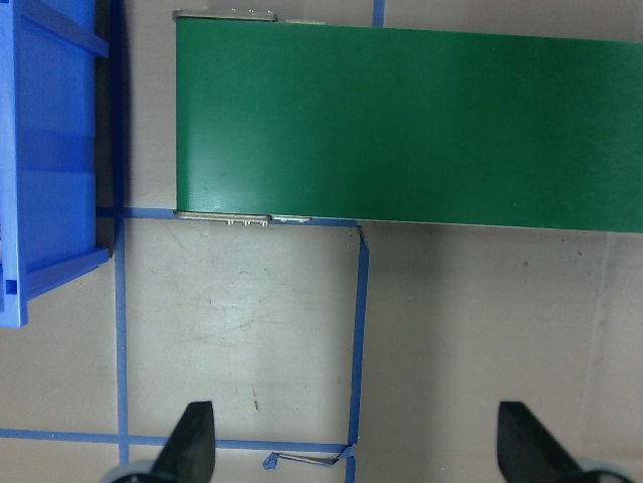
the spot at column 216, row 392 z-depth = 0.48 m
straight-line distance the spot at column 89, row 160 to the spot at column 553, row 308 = 0.47 m
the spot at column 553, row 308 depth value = 0.47 m
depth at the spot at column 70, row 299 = 0.47 m
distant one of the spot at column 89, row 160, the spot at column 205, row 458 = the spot at column 89, row 160
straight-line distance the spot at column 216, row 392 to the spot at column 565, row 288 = 0.37 m
